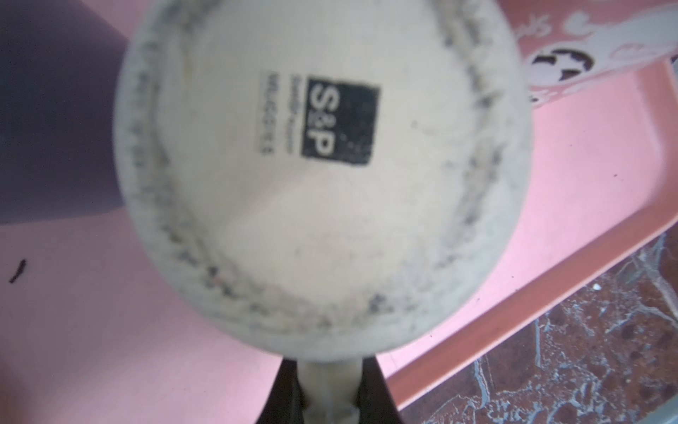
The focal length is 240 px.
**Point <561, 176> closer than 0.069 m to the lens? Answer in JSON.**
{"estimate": false}

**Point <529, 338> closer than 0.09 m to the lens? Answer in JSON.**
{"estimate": false}

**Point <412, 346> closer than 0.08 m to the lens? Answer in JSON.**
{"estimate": false}

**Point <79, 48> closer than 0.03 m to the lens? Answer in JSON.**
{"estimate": false}

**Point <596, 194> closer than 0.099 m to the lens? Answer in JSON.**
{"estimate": false}

